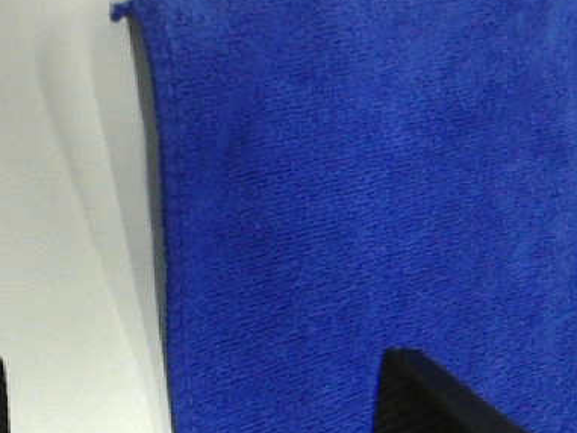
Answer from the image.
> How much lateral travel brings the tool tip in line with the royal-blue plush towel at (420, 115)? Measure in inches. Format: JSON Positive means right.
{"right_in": 2.4}
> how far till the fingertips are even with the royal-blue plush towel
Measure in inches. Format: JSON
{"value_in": 3.6}
